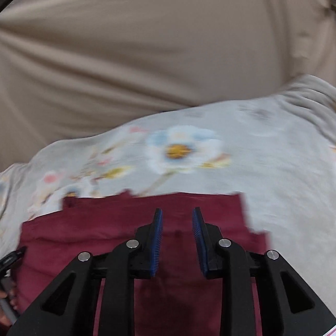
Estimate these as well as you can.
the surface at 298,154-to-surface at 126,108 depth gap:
21 cm
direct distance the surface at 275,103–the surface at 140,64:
38 cm
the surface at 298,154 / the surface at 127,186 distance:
36 cm
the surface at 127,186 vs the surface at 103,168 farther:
the surface at 103,168
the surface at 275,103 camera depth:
35 cm
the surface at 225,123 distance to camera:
36 cm
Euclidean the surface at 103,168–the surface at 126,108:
19 cm
